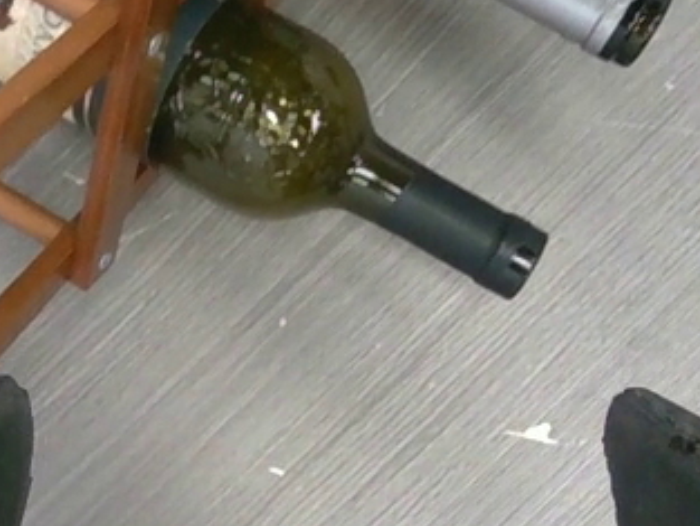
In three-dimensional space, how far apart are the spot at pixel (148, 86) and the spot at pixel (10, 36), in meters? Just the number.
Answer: 0.068
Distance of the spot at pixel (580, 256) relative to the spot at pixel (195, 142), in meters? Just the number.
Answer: 0.191
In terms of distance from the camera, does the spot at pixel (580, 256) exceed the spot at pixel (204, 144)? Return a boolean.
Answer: True
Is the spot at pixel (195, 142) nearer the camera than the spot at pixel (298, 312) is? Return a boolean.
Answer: True
